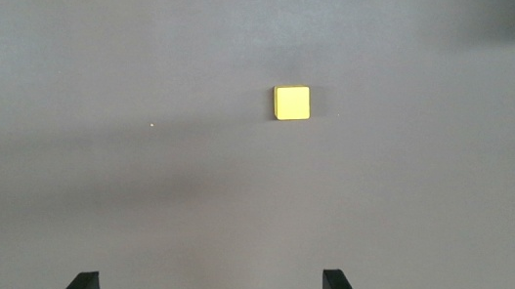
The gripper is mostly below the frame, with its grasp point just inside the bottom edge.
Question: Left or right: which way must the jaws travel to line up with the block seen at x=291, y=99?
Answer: right

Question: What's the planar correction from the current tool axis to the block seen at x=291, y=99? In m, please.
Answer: right 0.099 metres and up 0.074 metres

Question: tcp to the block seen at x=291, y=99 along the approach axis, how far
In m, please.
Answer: 0.426 metres

